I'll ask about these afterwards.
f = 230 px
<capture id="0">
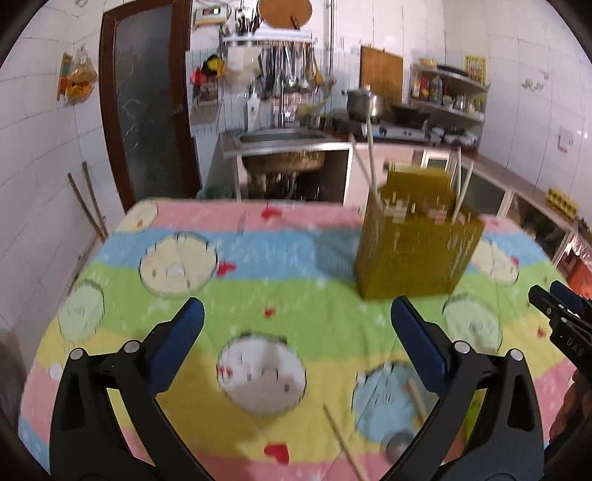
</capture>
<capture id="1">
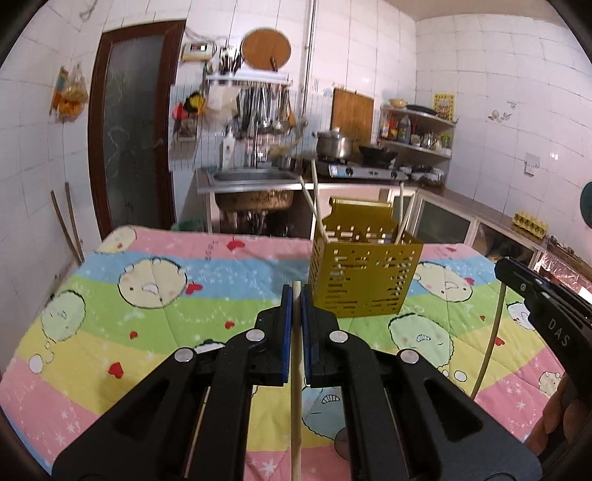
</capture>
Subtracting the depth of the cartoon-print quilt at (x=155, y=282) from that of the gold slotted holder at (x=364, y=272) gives -0.046 meters.
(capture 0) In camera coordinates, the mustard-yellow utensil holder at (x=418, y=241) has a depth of 0.228 meters.
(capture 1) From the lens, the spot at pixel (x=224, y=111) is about 1.211 meters away.
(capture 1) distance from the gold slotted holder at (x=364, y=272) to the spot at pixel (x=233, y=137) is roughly 1.378 meters
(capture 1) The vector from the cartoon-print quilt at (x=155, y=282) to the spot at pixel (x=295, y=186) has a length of 0.884 meters.
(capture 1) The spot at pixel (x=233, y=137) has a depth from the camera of 1.375 meters.
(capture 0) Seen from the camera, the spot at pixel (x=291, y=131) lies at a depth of 1.253 meters.
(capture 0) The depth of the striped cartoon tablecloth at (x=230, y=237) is 0.386 meters.
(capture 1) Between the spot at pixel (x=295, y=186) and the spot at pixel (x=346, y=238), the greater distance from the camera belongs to the spot at pixel (x=295, y=186).
